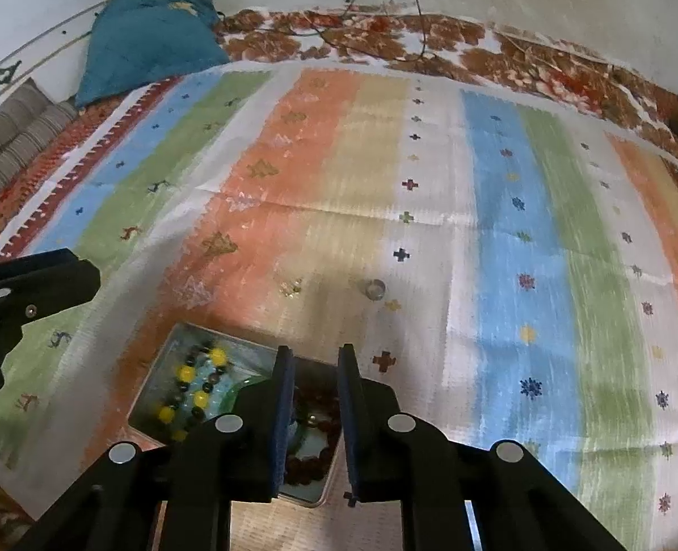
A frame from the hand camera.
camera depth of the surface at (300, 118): 51.6 centimeters
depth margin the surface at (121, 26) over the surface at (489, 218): 22.7 centimeters
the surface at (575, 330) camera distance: 29.6 centimeters
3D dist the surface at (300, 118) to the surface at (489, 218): 32.8 centimeters
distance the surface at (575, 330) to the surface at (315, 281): 27.4 centimeters
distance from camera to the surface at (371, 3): 77.2 centimeters
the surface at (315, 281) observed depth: 33.8 centimeters
